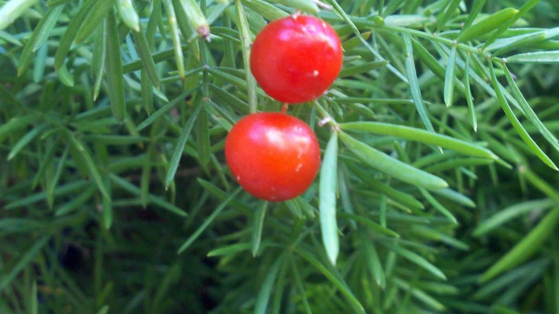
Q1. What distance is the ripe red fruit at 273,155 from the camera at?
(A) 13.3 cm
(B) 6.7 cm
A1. (B)

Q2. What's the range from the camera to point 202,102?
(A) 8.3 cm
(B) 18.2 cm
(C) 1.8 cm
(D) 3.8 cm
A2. (A)

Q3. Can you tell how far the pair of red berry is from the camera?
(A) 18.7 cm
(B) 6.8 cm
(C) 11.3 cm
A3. (B)

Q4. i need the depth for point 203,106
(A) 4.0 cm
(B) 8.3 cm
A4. (B)

